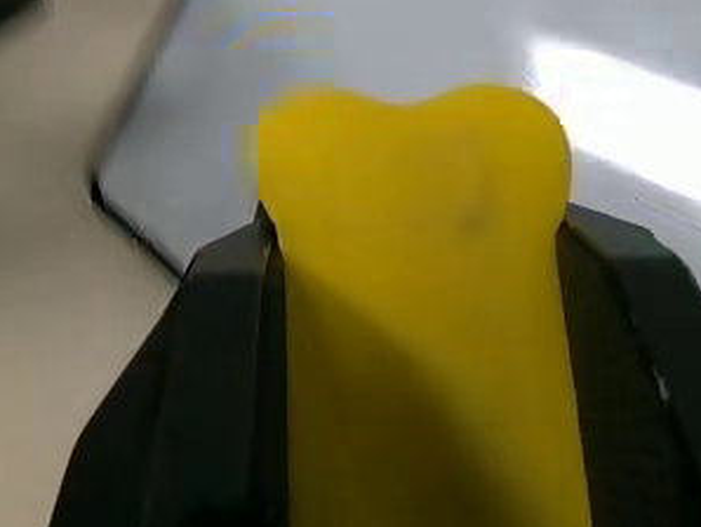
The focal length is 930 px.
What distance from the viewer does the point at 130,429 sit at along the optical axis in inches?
2.72

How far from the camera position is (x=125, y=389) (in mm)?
73

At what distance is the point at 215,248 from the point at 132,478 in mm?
30

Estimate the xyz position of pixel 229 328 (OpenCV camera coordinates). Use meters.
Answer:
(-0.010, 0.005, 0.076)

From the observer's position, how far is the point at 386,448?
8.6 centimetres

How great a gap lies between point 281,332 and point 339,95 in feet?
0.084

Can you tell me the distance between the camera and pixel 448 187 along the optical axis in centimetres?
9.5

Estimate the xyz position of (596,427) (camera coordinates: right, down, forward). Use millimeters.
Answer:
(21, 14, 83)

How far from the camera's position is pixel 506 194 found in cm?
9.5

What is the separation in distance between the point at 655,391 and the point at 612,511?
0.015 meters

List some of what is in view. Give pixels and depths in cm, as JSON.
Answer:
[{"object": "eraser", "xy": [431, 377], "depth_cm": 8.8}]

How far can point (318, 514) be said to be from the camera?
0.280 ft

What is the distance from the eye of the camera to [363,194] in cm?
9.4

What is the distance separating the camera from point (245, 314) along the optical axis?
0.078 metres
